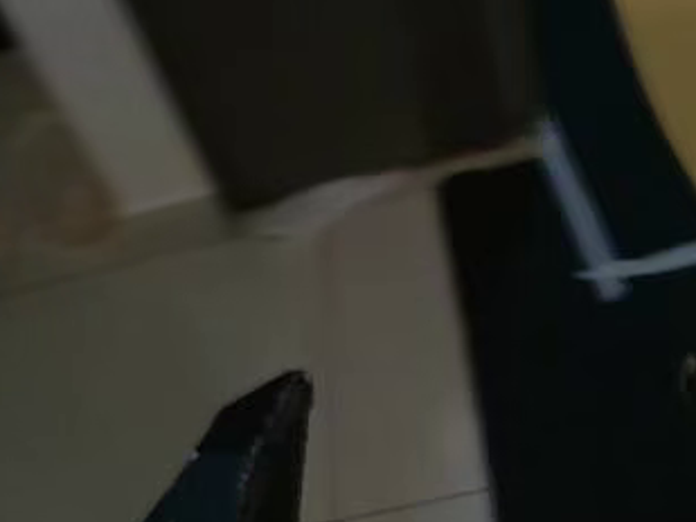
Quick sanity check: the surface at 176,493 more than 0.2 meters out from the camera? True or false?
False.
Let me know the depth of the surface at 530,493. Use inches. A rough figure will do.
34 inches.
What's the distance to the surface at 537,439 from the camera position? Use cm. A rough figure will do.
90 centimeters.
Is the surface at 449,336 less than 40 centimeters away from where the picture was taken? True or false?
False.
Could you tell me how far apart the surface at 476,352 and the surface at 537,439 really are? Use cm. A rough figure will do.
13 centimeters.
